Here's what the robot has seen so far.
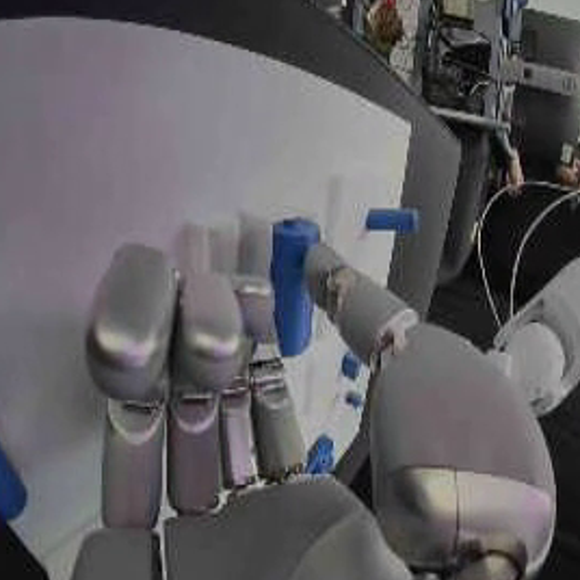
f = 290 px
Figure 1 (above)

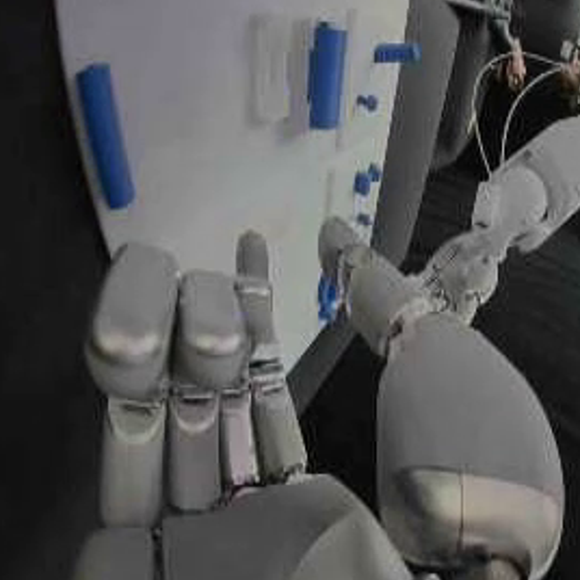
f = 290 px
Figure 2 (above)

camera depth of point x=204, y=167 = 167 millimetres
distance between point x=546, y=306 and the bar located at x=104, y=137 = 2022 millimetres
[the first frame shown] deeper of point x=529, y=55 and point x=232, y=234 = point x=529, y=55
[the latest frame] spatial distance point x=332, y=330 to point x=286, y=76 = 381 millimetres
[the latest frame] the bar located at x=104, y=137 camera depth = 101 millimetres
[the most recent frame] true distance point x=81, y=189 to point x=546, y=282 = 2232 millimetres
